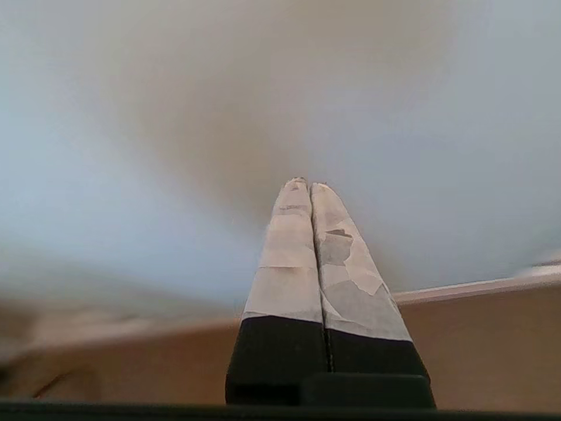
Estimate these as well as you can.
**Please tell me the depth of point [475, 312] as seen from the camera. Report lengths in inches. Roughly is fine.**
35in.

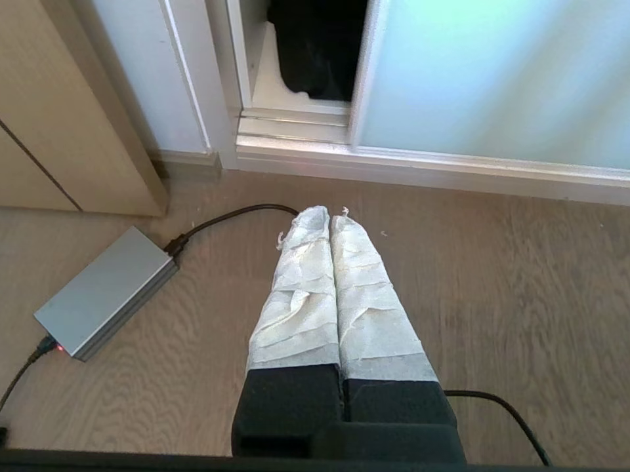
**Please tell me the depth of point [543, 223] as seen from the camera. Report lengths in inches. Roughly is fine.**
33in.

